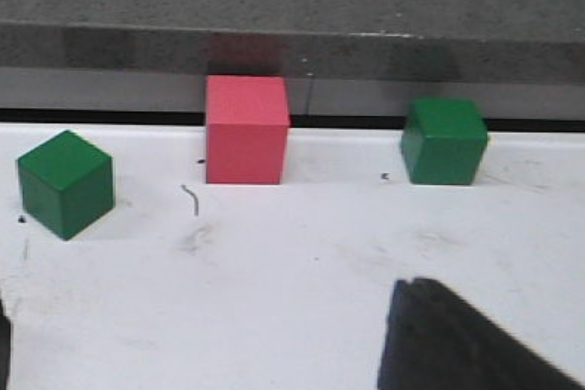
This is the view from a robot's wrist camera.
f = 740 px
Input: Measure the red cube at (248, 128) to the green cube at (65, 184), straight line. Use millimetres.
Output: 136 mm
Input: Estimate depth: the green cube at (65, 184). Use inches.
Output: 19.1 in
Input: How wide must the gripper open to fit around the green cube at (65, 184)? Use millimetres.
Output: 73 mm
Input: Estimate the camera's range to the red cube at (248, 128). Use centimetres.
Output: 52.8 cm
